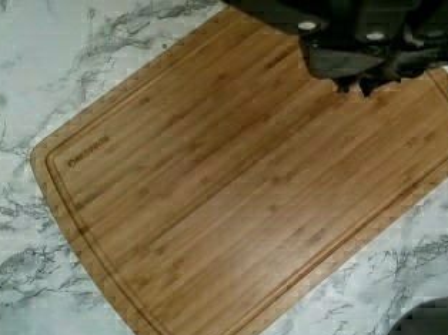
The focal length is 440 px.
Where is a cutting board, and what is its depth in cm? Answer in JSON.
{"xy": [253, 186], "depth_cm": 45.5}
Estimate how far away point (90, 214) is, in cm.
45.4
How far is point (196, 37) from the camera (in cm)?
48.4
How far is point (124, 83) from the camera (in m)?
0.48
